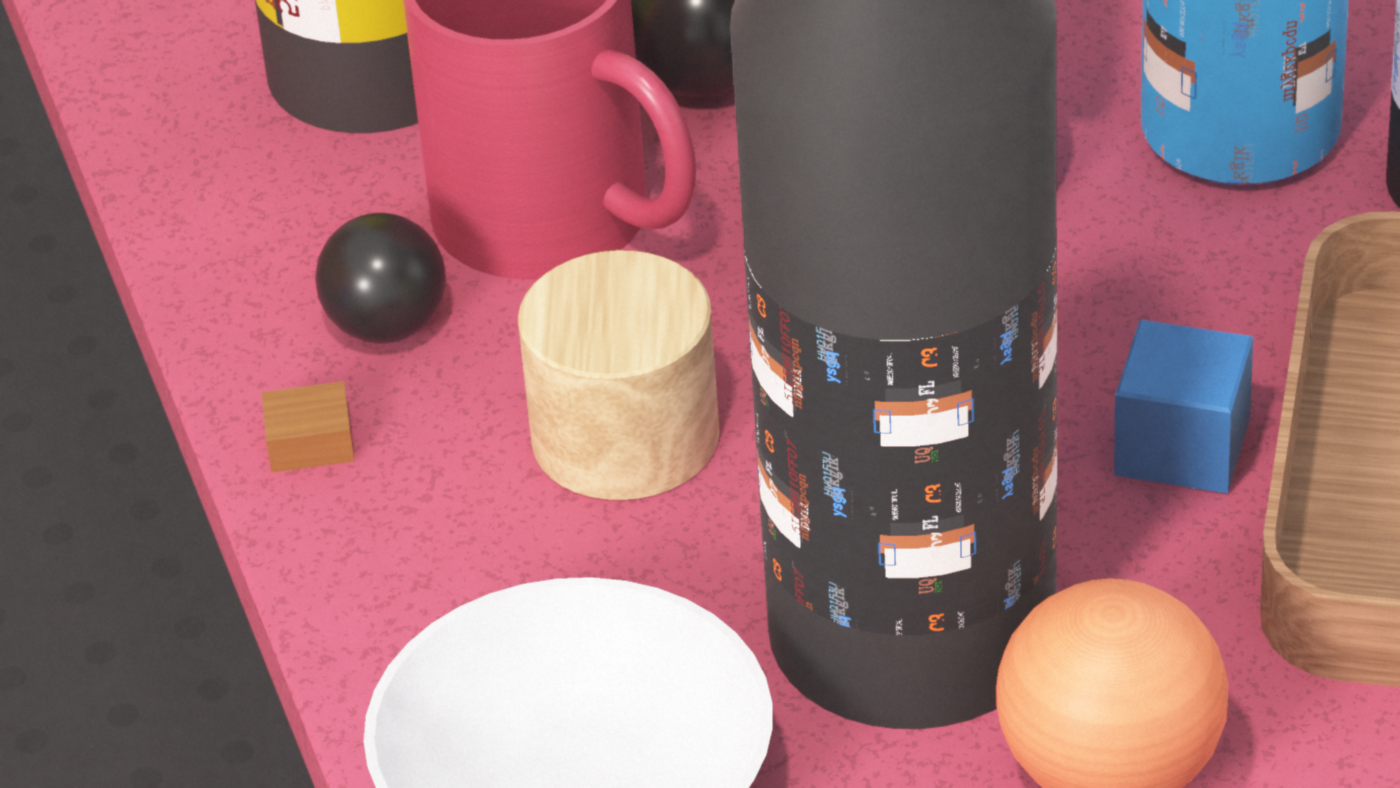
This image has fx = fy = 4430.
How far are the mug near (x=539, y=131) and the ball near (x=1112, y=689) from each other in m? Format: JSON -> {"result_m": 0.3}
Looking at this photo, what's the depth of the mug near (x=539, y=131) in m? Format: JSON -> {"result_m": 1.4}
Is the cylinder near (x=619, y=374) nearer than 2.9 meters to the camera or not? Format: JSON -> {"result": true}
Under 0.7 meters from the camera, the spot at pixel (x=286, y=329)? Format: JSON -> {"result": false}
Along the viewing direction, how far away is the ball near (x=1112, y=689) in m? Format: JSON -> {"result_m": 1.2}
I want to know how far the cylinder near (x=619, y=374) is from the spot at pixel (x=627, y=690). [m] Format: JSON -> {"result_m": 0.1}
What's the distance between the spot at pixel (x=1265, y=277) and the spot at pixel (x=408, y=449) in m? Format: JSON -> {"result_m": 0.3}
